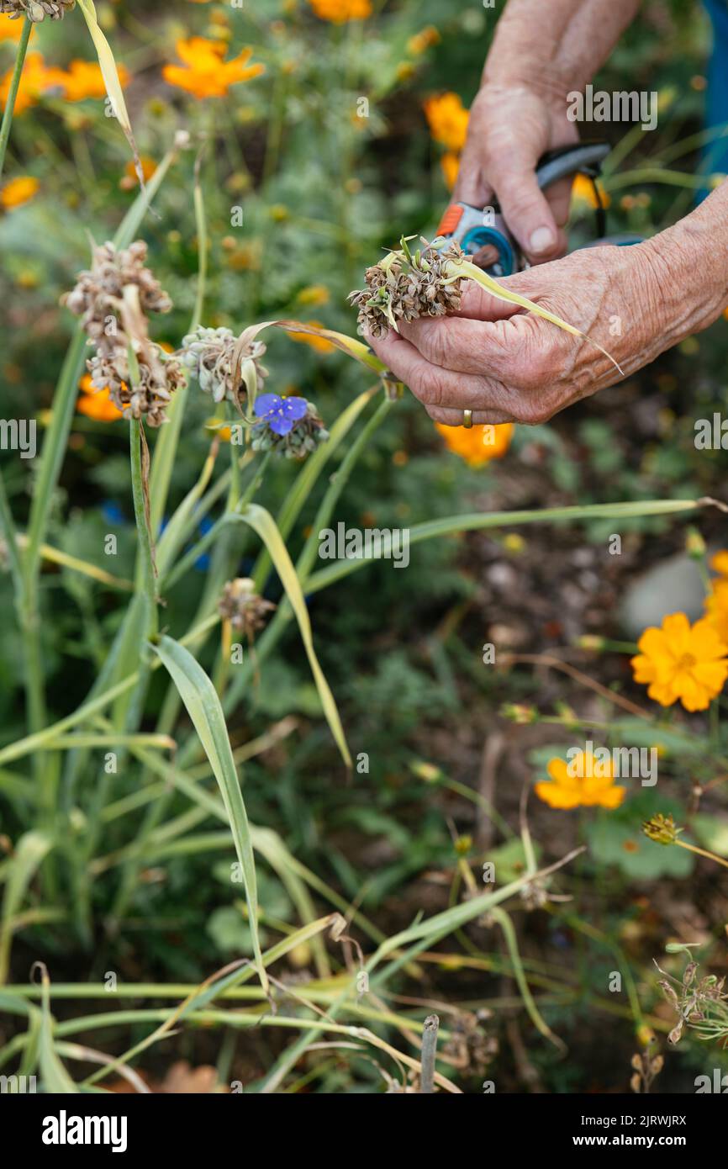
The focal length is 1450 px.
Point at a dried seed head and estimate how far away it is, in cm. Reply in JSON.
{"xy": [125, 330], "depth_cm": 56.8}
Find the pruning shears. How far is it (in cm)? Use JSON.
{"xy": [496, 225], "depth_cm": 79.5}
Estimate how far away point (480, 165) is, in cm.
81.9
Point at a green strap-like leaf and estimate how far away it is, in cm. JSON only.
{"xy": [221, 766], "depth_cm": 63.5}
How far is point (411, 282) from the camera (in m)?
0.626
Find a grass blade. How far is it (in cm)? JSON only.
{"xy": [300, 614], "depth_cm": 67.3}
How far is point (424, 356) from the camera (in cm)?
68.0
